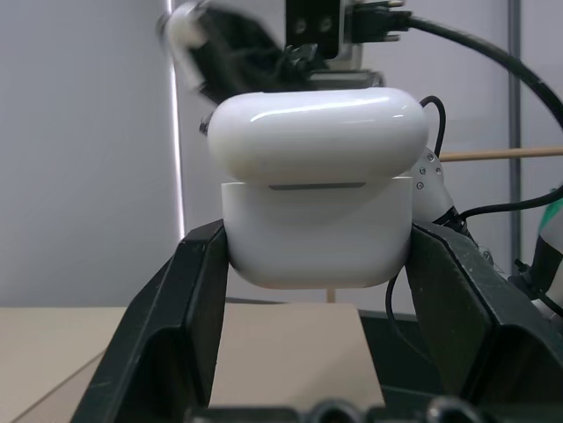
Does the spot at (x=320, y=102) fall at a range of less than 12 centimetres from the camera?
Answer:
yes
Does the case at (x=318, y=189) fall at a range of less than 13 centimetres from the camera?
Answer:
yes
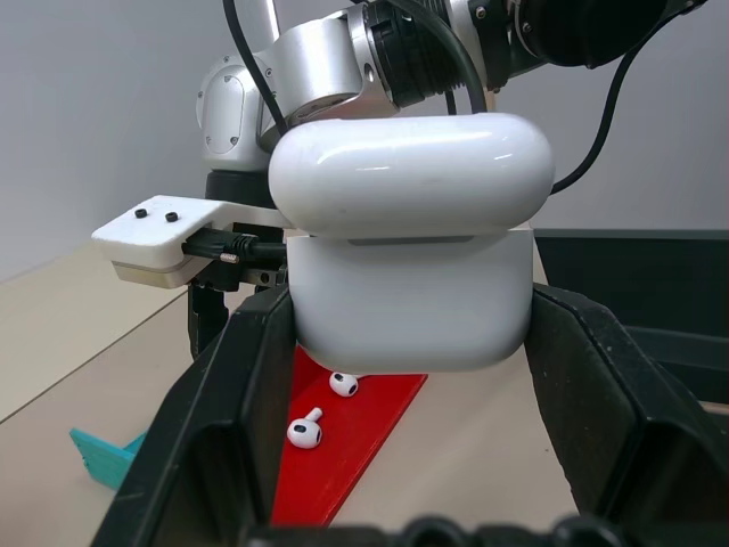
Does the white case at (x=410, y=250) fall at a range of less than 5 centimetres from the camera?
Answer:
no
Does the spot at (x=376, y=124) fall at a range of less than 10 centimetres from the camera?
Answer:
yes
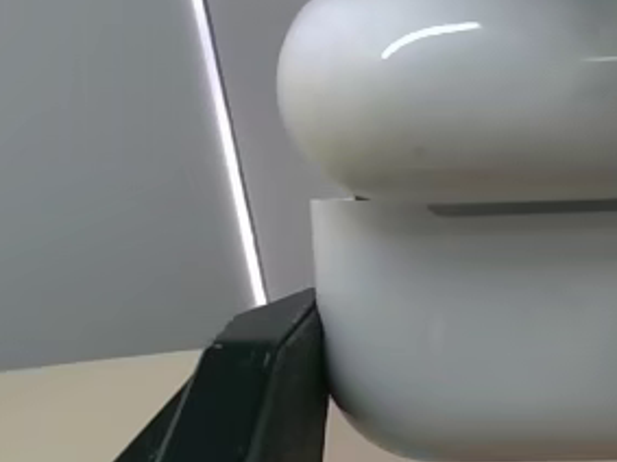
Does the white case at (x=548, y=271) fall at a range of less than 10 centimetres from the camera?
Answer:
yes
Does the spot at (x=188, y=410) fall at a range of less than 4.1 centimetres from the camera?
Answer:
no
